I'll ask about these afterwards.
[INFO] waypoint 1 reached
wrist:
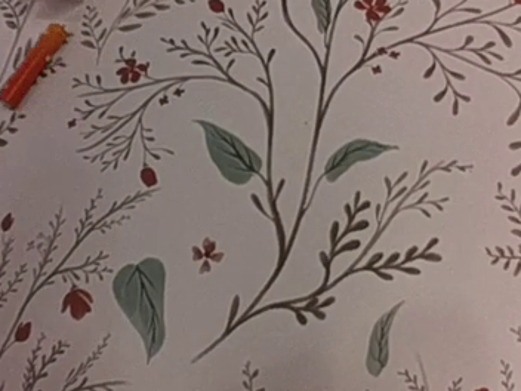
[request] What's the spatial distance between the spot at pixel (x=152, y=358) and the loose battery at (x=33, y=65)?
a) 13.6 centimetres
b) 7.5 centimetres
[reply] a) 13.6 centimetres
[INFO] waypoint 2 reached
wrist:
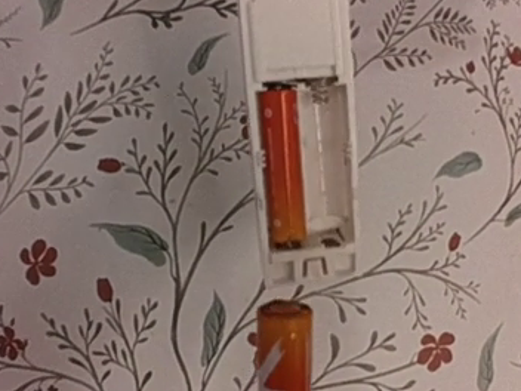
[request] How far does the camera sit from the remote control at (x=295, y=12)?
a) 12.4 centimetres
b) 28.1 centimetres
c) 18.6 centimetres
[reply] a) 12.4 centimetres
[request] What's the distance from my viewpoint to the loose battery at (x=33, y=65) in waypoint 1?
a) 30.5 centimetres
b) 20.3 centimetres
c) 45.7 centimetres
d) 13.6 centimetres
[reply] b) 20.3 centimetres
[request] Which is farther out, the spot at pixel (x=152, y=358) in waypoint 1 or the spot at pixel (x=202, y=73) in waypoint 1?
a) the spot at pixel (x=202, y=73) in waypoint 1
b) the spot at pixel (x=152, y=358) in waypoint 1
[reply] a) the spot at pixel (x=202, y=73) in waypoint 1
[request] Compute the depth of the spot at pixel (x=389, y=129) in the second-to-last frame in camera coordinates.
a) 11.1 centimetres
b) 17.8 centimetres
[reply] b) 17.8 centimetres
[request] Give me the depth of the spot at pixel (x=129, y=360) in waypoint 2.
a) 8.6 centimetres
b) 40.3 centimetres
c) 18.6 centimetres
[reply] c) 18.6 centimetres
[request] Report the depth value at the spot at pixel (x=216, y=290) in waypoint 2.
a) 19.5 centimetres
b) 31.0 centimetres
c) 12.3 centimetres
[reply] a) 19.5 centimetres
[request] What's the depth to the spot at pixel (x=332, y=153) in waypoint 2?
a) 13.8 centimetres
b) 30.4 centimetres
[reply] a) 13.8 centimetres
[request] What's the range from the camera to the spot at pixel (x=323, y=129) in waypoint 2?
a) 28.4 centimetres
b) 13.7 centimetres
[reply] b) 13.7 centimetres
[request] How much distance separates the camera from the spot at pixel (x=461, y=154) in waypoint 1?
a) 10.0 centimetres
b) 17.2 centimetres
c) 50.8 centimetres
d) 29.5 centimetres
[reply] b) 17.2 centimetres
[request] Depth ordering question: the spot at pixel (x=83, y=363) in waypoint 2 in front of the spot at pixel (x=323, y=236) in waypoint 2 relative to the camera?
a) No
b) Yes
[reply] a) No
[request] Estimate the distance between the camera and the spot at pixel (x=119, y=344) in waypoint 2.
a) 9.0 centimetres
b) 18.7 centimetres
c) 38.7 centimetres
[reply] b) 18.7 centimetres
